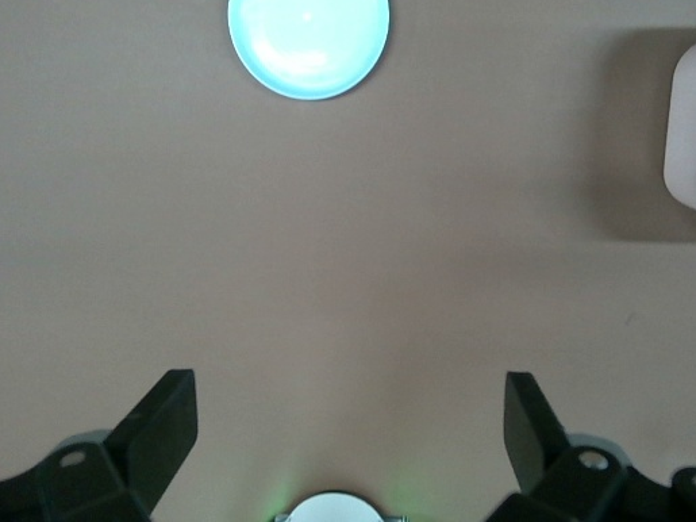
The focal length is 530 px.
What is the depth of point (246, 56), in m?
0.61
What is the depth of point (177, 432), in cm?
13.9
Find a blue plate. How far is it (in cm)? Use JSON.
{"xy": [307, 2], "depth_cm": 60.6}
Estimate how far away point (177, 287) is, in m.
0.68
